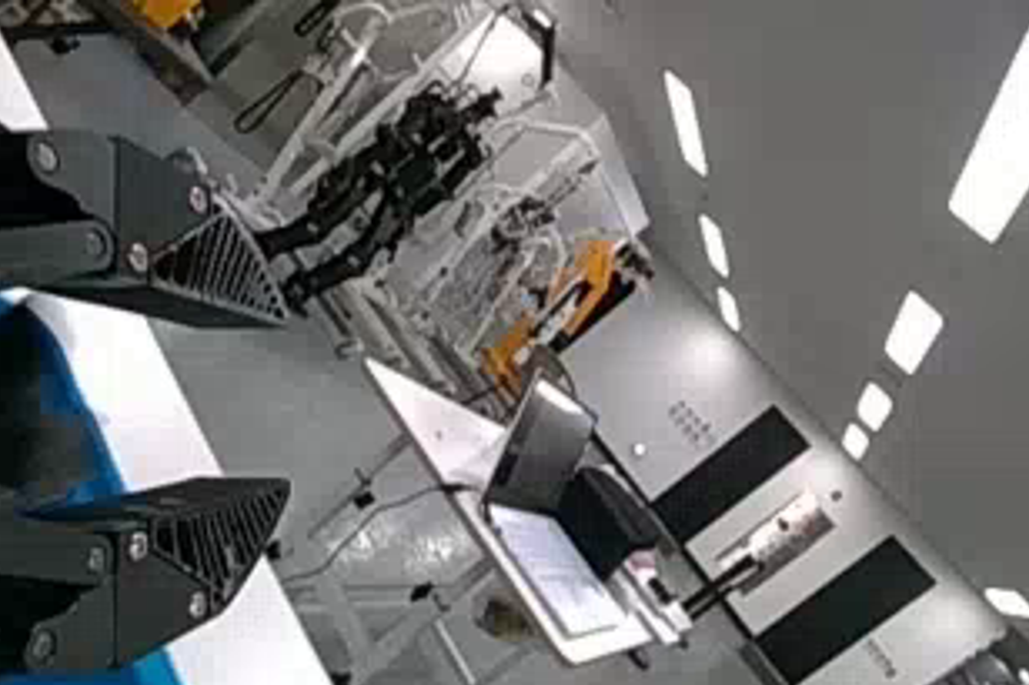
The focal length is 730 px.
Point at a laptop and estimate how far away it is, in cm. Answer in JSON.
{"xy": [552, 426], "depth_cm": 126.6}
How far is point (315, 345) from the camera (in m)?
3.453
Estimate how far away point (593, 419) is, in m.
1.458
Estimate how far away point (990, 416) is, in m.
4.707
